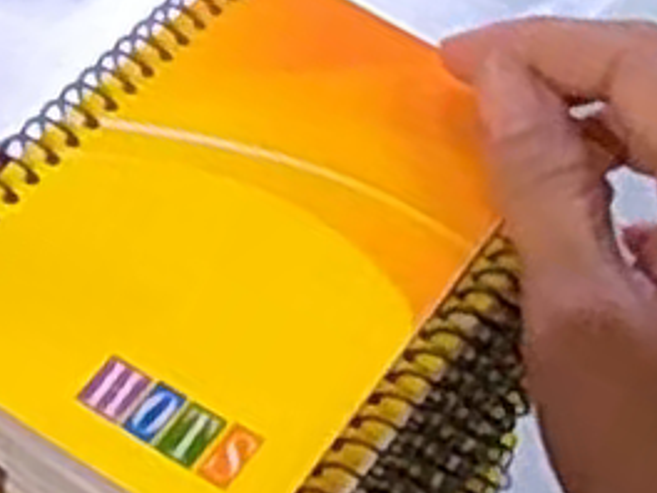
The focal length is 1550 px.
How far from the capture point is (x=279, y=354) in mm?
275

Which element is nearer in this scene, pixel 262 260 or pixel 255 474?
pixel 255 474

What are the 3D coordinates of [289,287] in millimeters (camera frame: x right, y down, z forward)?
(-7, 8, 286)

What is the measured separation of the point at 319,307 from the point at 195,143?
4.5 cm

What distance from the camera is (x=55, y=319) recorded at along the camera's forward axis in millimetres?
270

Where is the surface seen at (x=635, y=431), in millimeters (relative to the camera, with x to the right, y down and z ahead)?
(52, 31, 269)

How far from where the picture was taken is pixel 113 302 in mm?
275

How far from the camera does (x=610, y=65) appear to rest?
298mm

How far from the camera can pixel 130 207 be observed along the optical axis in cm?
29.0

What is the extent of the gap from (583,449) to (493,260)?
47 millimetres

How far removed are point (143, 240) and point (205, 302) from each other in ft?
0.058

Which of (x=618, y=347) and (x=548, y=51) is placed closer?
(x=618, y=347)

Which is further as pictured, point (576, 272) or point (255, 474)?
point (576, 272)

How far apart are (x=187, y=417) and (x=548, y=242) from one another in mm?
75

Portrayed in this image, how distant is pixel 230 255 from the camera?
11.36 inches

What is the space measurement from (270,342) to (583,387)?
2.15 inches

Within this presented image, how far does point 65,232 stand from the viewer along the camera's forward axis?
283 millimetres

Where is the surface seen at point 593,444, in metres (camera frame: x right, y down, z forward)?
(0.045, 0.034, 0.272)

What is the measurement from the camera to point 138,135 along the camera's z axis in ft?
0.992

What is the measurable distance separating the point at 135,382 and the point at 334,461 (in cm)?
3.7

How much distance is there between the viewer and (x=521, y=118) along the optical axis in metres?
0.303
